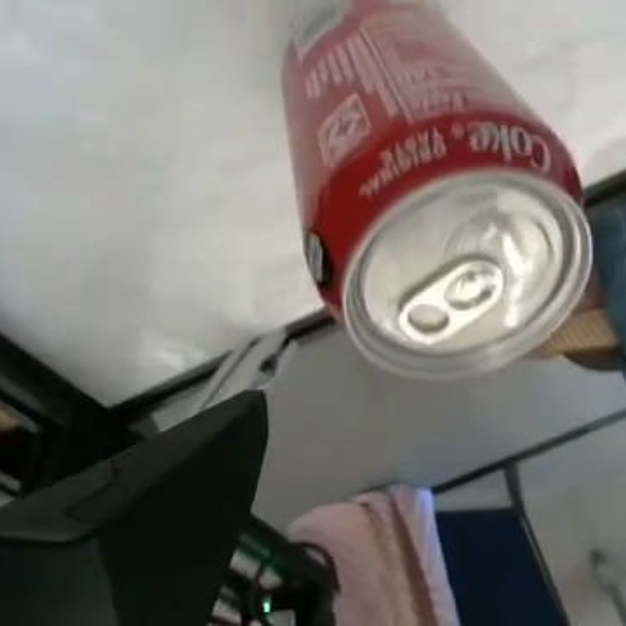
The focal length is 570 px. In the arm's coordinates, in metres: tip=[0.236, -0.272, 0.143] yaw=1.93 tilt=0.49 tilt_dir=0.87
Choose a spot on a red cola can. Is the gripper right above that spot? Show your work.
Red cola can: pixel (440, 226)
Where the gripper would land: (324, 118)
Error right in the picture ≈ 0.007 m
Error up in the picture ≈ 0.026 m (as if seen from straight overhead; perspective puts the point's pixel below the landing spot)
Picture right, in the arm's axes = (cos(yaw), sin(yaw)) = (cos(1.93), sin(1.93)) = (-0.352, 0.936)
Picture up, in the arm's axes = (-sin(yaw), cos(yaw)) = (-0.936, -0.352)
Move = error right * picture right + error up * picture up = 0.007 * (-0.352, 0.936) + 0.026 * (-0.936, -0.352) = (-0.027, -0.003) m
New position = tip + move = (0.236, -0.272) + (-0.027, -0.003) = (0.209, -0.275) m
Distance to move = sqrt((-0.027)^2 + (-0.003)^2) = 0.027 m
Lined up (within 0.02 m)? 0.027 >= 0.02, so no
